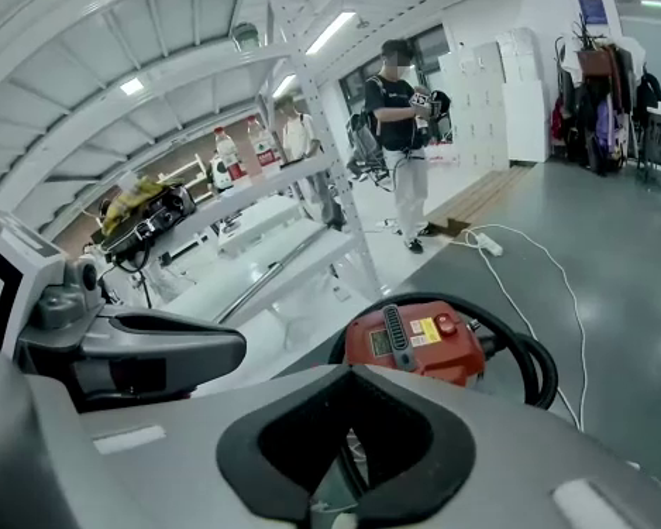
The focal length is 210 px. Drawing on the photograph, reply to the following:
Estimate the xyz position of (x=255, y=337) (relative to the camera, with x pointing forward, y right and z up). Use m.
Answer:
(1.372, -0.504, -0.489)

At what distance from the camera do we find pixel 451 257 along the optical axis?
3.709 feet

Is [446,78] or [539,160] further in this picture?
[446,78]

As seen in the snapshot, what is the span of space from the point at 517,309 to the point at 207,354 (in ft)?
3.505

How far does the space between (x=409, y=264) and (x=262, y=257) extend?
1195 millimetres

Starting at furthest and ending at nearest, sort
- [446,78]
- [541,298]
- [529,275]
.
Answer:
[446,78] → [529,275] → [541,298]

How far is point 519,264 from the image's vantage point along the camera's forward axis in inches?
34.66

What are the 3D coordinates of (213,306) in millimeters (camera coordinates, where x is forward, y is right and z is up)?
(911, -532, -192)

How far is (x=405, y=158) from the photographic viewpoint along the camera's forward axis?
1.411 m

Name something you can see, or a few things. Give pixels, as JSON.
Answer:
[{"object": "vacuum cleaner", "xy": [416, 340]}]

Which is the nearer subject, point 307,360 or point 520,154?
point 307,360

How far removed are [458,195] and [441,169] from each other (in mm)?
1552

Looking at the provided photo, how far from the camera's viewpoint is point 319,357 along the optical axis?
3.087ft

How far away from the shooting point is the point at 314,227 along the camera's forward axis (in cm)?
119.1

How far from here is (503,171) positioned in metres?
2.255

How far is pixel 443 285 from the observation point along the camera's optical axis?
996 mm

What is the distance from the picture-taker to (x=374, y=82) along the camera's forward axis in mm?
1173

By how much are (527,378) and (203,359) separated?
636 millimetres
